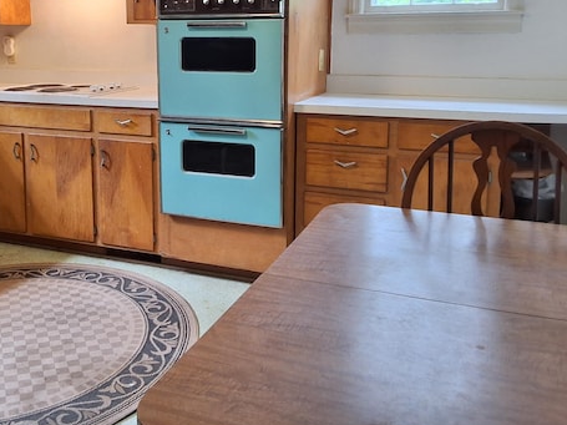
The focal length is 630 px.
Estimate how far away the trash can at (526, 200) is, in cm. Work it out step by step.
Edges: (549, 174), (549, 222)
Real span: about 22.1 cm
Span in the image = 222 - 174 = 48 px
Depth = focal length * real span / span in the image = 630 * 22.1 / 48 = 290.1 cm
